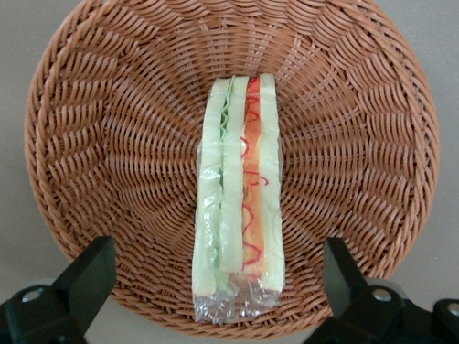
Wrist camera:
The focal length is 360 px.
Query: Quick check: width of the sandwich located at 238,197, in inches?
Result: 1.9 inches
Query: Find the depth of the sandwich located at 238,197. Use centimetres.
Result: 20.3 centimetres
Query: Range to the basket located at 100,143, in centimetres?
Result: 29.9 centimetres
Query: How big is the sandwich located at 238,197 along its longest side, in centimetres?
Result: 15.9 centimetres
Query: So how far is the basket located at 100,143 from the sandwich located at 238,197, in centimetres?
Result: 15.6 centimetres
